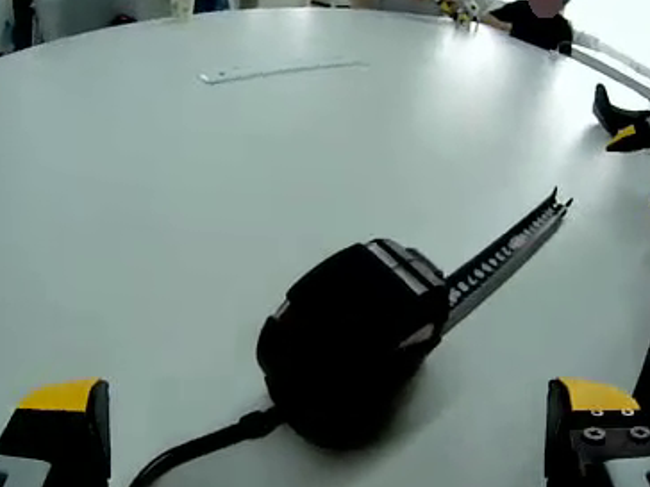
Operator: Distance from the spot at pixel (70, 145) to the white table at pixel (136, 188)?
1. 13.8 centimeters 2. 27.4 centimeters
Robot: 1
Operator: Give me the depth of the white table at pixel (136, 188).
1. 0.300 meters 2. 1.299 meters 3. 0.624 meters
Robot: 1
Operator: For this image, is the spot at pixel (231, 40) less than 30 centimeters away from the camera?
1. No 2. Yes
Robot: 1
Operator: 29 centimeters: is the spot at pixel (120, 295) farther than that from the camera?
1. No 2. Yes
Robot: 1
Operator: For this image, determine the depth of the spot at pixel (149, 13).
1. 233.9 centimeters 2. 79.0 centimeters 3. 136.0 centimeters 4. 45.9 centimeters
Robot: 1
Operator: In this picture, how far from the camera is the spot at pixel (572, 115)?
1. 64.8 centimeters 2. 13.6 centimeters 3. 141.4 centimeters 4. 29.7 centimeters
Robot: 1
